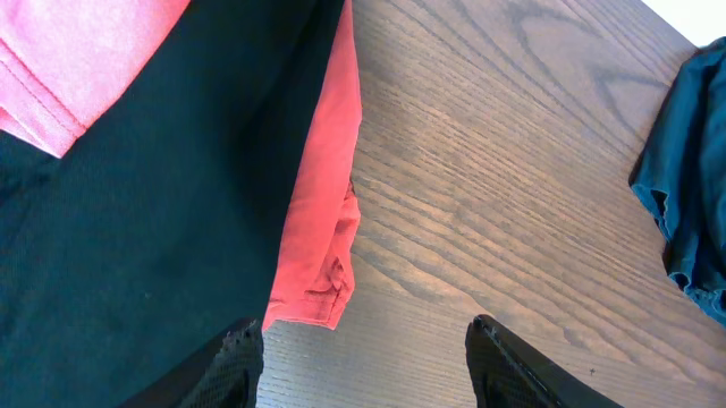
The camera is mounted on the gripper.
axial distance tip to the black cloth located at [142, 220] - 9.6 centimeters
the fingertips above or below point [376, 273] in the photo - below
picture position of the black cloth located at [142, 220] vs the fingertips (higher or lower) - higher
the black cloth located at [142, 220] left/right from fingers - left 11.6 centimeters
